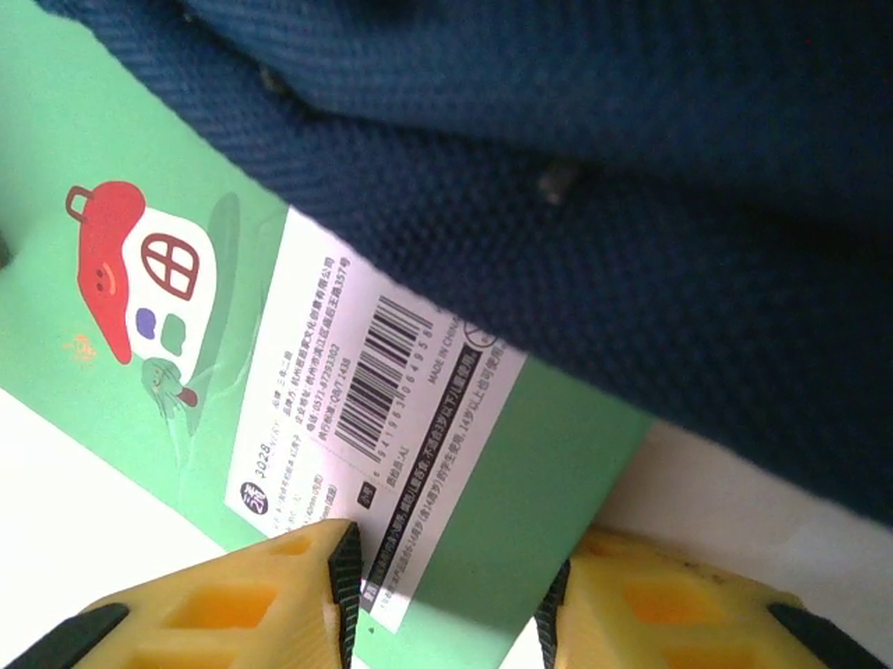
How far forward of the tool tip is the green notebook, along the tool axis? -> 19mm
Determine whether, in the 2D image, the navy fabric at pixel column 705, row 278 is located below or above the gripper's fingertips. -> above
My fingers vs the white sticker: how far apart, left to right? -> 11mm left
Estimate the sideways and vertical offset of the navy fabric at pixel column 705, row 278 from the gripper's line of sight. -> 25mm right, 54mm up
